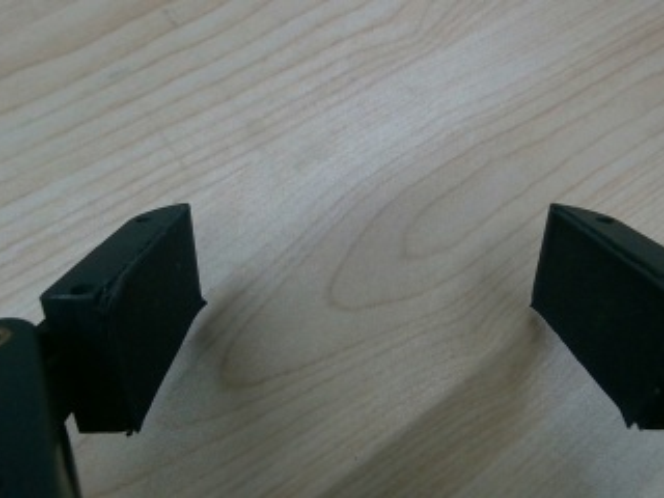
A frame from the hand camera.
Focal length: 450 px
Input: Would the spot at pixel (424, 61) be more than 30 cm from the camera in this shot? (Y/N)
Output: N
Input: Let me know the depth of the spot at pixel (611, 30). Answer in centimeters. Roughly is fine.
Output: roughly 14 cm
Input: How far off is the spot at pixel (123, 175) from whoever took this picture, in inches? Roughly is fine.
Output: roughly 5 in
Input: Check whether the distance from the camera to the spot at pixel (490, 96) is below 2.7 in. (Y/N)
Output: N
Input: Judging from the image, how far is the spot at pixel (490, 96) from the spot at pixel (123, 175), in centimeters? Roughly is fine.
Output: roughly 11 cm
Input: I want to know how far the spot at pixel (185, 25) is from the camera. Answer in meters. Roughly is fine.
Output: roughly 0.14 m
